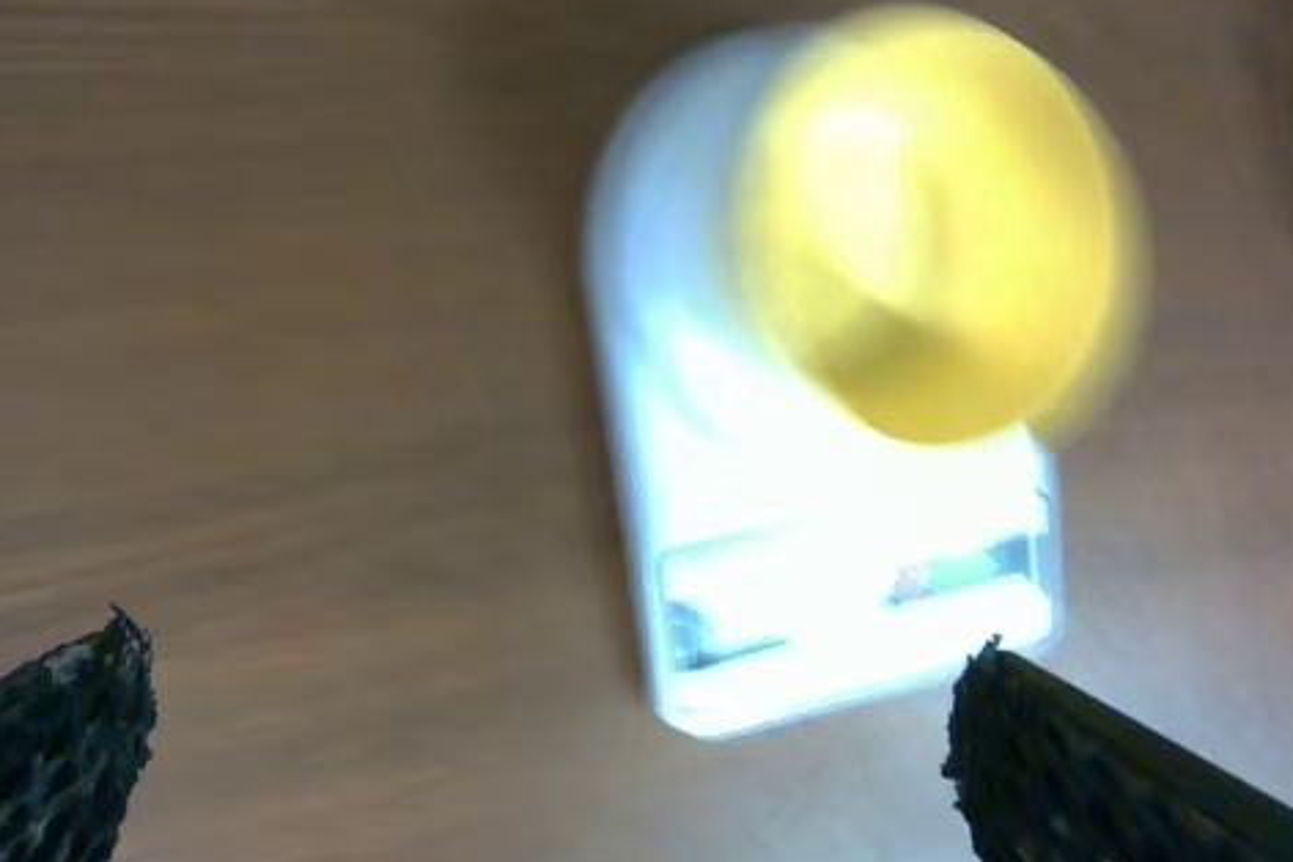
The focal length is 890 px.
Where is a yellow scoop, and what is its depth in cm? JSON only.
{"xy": [940, 275], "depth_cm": 28.7}
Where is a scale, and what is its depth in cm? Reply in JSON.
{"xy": [844, 550], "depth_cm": 29.9}
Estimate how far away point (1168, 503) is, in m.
0.362
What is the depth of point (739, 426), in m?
0.276
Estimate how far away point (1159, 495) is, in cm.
36.2
